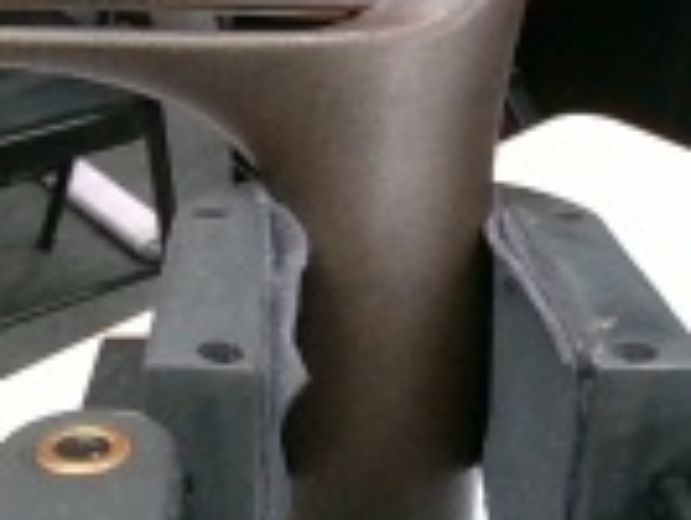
What's the distance to the surface at 418,273 from the camera position? 101 mm
Of the two, the surface at 194,423 and the surface at 288,137, which one is farther back? the surface at 288,137
How much further from the lens than the surface at 200,39 is the surface at 527,174? 425 mm
How far is the brown comb at 381,304 away from the surface at 418,273? 4 mm
How far off is the brown comb at 381,304 from whoever took this picture? 100 mm
Find the depth of the surface at 501,340. 98 mm
Straight-line distance, the surface at 501,340 to the surface at 288,137? 26 mm
